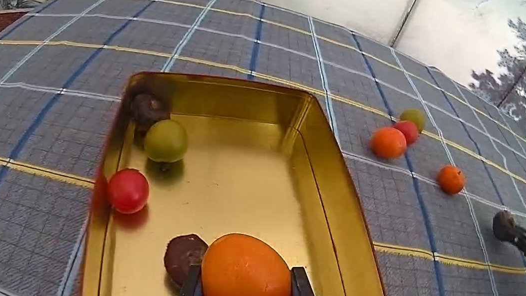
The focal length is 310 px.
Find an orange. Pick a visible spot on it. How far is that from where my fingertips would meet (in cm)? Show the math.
Where the fingertips would meet: at (244, 274), depth ≈ 13.1 cm
Orange: at (244, 276), depth ≈ 10.2 cm
Forward = object depth − fingertip depth = 10.2 − 13.1 = -2.9 cm
Right of the fingertips ≈ 0.0 cm
Down from the fingertips ≈ -0.7 cm
Distance = √(forward² + right² + down²) = √((-2.9)² + 0.0² + (-0.7)²) = 3.0 cm
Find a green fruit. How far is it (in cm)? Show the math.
Position in the image: (167, 138)
Edge pixels: (144, 141), (187, 141)
Apparent size = 187 − 144 = 43 px
Actual size ≈ 3.5 cm
Depth = focal length × actual size / apparent size = 310 × 3.5 / 43 = 25.2 cm
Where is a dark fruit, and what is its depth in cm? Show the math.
Position in the image: (186, 249)
Edge pixels: (167, 273), (198, 236)
Apparent size = √((198 − 167)² + (273 − 236)²) = 48 px
Actual size ≈ 3.0 cm
Depth = focal length × actual size / apparent size = 310 × 3.0 / 48 = 19.4 cm
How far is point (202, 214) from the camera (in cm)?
23.6
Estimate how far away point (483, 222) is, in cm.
32.0
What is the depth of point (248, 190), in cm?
26.0
